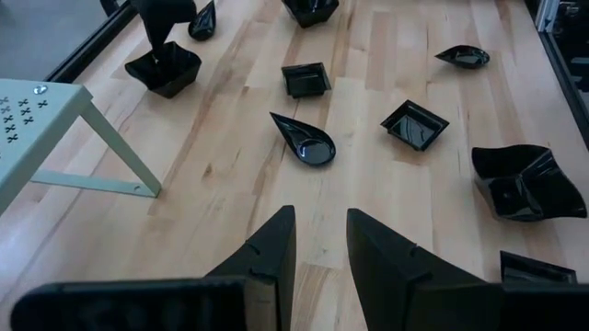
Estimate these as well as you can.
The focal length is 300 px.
In a left-to-right mirrored copy of this picture, which half holds the square black mini plate at (414, 124): left or right?
Answer: left
Does a leftward nudge carry the thin black mini plate at (522, 269) toward the centre or away from the centre of the image?
Answer: toward the centre
